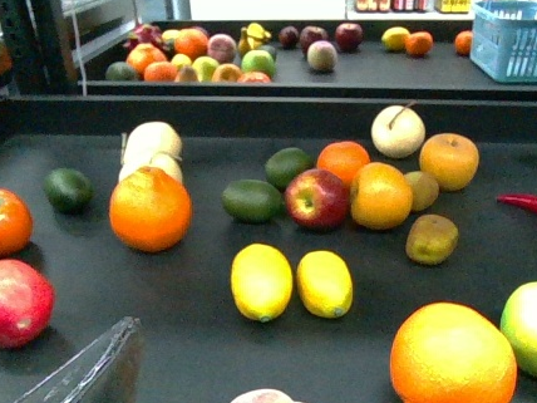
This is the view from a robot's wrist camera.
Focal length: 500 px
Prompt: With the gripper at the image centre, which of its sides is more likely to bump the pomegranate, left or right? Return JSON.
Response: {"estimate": "left"}

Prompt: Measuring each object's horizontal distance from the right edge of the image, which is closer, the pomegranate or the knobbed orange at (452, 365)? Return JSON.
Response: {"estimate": "the knobbed orange"}

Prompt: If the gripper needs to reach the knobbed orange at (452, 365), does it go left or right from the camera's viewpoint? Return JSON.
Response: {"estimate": "right"}

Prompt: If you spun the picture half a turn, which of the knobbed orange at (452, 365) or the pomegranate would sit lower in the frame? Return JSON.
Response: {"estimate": "the pomegranate"}

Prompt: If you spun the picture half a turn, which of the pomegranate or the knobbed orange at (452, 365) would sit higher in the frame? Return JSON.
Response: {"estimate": "the knobbed orange"}

